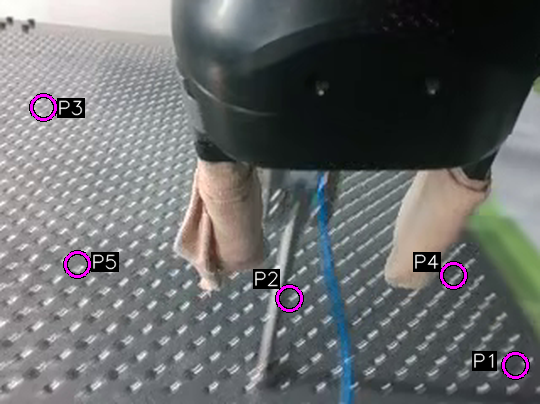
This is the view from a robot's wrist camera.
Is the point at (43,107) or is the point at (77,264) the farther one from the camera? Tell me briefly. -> The point at (43,107) is farther.
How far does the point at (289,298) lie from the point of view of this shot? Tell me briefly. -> Looks like 13.5 in.
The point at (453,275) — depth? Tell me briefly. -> Its depth is about 15.1 in.
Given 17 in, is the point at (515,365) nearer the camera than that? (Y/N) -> Y.
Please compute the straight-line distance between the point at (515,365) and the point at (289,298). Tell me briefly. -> About 5.9 in apart.
